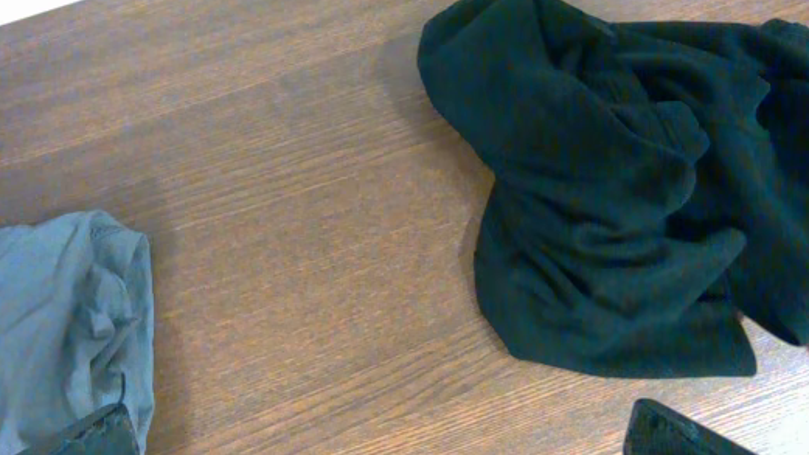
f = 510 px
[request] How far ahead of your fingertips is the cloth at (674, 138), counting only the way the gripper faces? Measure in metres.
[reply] 0.212
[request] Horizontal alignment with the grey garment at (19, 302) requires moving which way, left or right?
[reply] left
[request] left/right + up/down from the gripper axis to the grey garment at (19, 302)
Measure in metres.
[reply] left 0.220, down 0.088
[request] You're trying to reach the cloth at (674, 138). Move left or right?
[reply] right
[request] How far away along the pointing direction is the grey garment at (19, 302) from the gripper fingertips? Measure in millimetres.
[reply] 185
